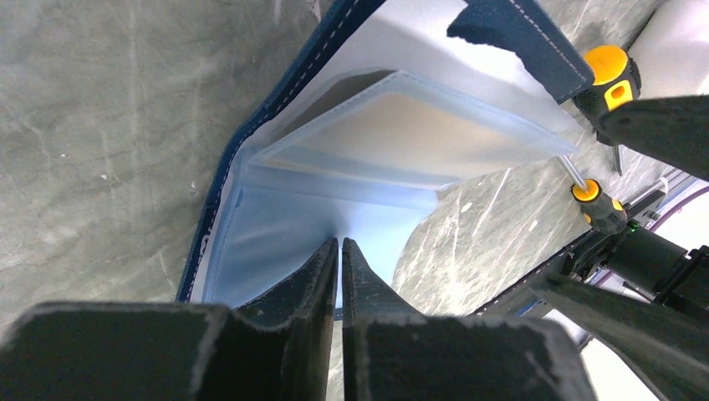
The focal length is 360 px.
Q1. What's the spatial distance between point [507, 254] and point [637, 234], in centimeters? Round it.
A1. Estimated: 23 cm.

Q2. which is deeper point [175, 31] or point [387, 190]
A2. Point [387, 190] is deeper.

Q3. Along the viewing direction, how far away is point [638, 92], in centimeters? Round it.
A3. 19 cm.

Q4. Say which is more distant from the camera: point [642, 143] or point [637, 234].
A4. The farther one is point [637, 234].

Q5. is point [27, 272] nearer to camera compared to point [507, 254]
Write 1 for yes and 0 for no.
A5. 1

